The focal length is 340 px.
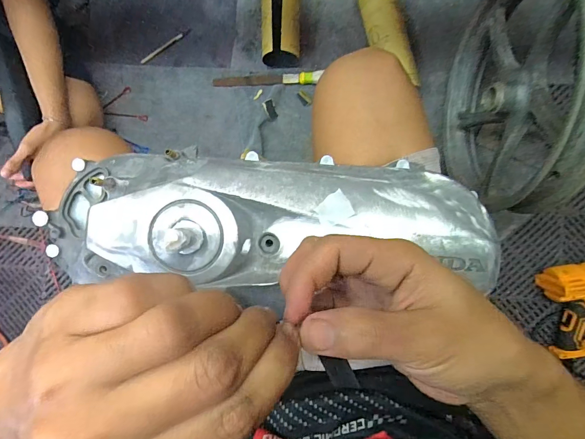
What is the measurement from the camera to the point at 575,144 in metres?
0.45

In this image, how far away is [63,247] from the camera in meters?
0.31

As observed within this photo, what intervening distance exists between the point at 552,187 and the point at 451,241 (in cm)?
34.4

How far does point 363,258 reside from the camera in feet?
0.57

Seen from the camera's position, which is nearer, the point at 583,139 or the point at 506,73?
the point at 583,139

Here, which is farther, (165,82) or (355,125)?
(165,82)

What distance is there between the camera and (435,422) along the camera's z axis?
0.28 metres

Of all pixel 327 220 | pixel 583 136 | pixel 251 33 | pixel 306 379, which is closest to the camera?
pixel 327 220

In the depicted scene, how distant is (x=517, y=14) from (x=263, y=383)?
0.72 metres

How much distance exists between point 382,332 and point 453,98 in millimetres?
731

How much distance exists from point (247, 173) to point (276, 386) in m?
0.18

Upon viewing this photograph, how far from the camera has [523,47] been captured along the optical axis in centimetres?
56.9

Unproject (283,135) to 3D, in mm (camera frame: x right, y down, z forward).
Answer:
(-22, -193, 781)

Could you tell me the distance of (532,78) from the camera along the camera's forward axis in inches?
20.99

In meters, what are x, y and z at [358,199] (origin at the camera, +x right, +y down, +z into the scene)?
(0.051, -0.016, 0.268)

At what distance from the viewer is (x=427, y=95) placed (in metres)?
0.80

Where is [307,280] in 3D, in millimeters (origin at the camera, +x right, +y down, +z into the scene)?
(7, 29, 166)

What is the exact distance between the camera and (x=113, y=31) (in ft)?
2.55

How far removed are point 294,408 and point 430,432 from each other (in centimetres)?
11.5

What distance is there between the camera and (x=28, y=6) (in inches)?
22.85

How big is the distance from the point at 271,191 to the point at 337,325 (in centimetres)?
14.0

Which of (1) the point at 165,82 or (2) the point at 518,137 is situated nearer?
(2) the point at 518,137

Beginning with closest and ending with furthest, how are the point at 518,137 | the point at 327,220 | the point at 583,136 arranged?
the point at 327,220 → the point at 583,136 → the point at 518,137
